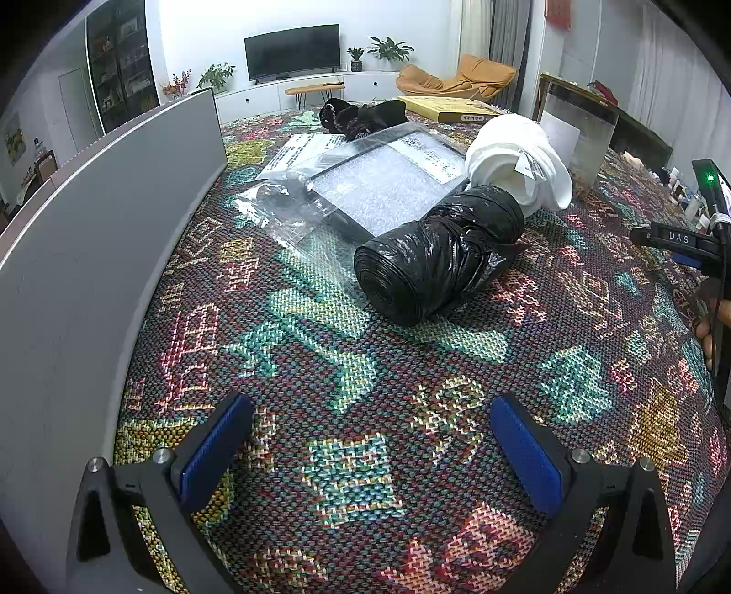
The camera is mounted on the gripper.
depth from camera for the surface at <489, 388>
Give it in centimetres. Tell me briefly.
Looks like 11.4 cm.
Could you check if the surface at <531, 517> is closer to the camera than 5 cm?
Nope.
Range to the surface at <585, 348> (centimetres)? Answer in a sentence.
The depth is 12.4 cm.
